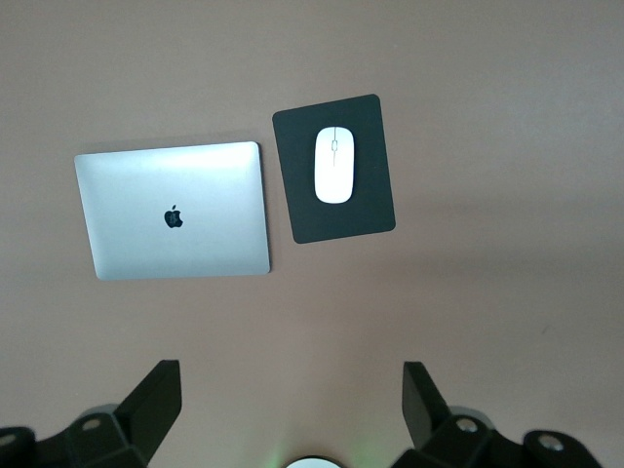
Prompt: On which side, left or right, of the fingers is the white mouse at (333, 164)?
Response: Right

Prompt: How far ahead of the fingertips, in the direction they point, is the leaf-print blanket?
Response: Leaf-print blanket not found

